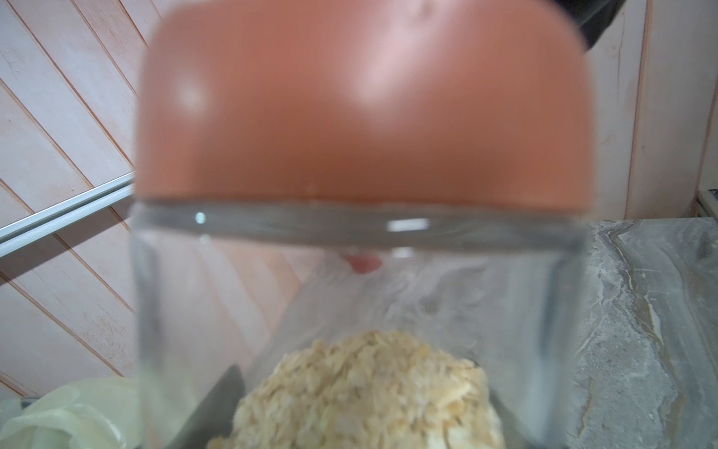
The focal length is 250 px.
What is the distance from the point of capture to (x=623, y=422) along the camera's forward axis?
0.243 metres

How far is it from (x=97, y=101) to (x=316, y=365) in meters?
0.568

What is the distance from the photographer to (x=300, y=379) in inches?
2.89

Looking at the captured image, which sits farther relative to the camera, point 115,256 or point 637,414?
point 115,256

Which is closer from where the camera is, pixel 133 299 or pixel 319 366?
pixel 319 366

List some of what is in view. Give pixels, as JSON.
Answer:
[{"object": "oatmeal", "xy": [361, 392]}]

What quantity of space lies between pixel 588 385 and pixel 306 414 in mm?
358

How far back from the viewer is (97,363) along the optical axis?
0.388 m

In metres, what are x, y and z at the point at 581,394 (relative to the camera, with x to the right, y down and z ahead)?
(0.248, 0.167, 0.270)

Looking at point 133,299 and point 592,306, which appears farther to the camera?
point 133,299

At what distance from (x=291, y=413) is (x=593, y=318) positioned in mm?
424

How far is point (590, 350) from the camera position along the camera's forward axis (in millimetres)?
299

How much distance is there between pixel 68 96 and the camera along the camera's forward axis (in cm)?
38.1

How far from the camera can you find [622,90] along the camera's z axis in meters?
0.411

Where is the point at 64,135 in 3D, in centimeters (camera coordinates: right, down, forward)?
(-43.3, -13.3, 37.7)

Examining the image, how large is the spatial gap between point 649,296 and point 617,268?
0.052 meters

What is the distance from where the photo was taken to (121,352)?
0.410 meters

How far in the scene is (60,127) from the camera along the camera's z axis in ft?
1.229
